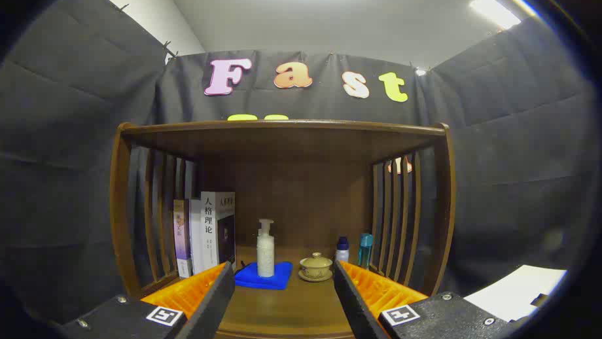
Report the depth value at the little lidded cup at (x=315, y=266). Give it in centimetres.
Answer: ~45.6 cm.
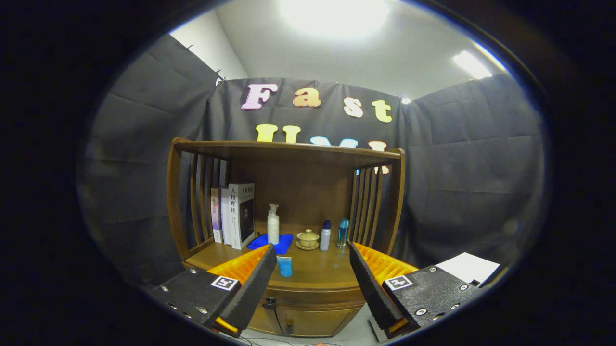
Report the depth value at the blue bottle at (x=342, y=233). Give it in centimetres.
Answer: ~54.1 cm.
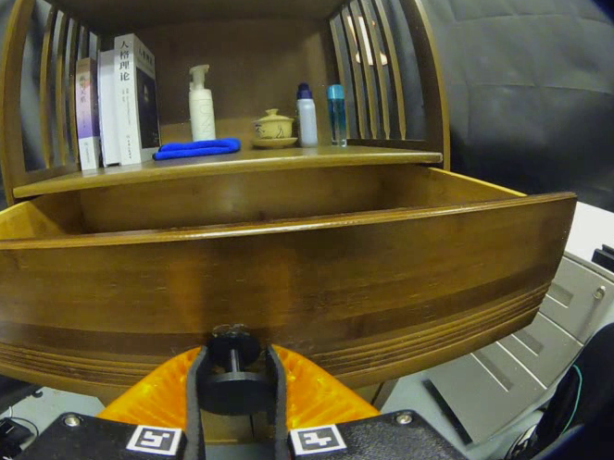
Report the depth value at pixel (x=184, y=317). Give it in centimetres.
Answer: ~13.3 cm.
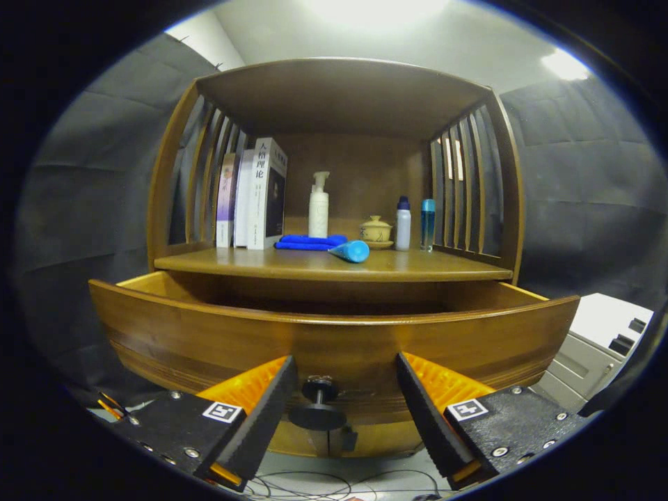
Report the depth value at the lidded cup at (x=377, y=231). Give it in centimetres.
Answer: ~47.0 cm.
